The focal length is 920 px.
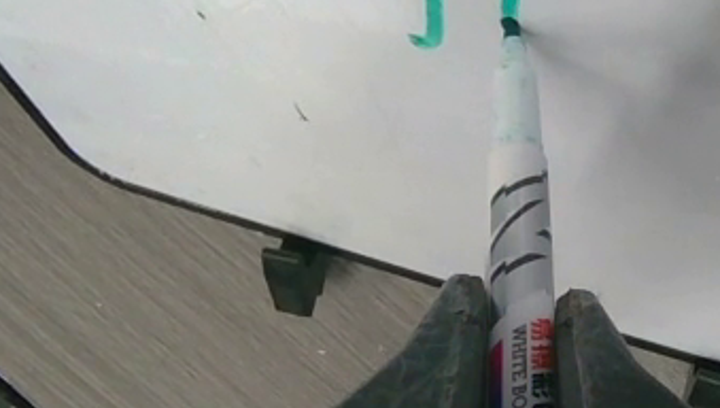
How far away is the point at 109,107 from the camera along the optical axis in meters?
0.282

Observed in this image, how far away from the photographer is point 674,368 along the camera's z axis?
0.280m

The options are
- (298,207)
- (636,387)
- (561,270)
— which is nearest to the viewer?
(636,387)

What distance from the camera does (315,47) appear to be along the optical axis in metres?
0.207

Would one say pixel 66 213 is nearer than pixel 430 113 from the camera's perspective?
No

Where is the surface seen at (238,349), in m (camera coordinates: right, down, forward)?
(-0.043, 0.055, 0.365)

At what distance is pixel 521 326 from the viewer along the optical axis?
0.122m

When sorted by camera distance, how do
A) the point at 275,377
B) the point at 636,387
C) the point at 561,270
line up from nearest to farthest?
1. the point at 636,387
2. the point at 561,270
3. the point at 275,377

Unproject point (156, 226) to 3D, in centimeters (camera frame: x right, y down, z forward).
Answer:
(-7.4, 0.8, 36.7)

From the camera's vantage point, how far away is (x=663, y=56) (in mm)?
160

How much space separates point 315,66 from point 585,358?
0.125m

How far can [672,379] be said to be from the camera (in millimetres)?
287

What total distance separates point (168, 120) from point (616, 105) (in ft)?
0.459

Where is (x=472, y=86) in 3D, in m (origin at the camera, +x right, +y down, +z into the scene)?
(0.024, -0.025, 0.195)

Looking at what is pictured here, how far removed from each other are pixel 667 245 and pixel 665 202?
0.069ft

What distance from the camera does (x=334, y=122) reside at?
23.2cm

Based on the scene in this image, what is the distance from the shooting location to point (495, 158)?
14.9cm

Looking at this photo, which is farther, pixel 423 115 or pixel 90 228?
pixel 90 228

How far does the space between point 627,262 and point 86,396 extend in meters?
0.246

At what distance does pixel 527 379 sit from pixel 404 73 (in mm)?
101

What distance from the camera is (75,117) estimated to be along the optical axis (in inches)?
11.81

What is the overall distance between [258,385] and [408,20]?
0.216 meters

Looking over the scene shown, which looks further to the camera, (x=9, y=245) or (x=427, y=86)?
(x=9, y=245)
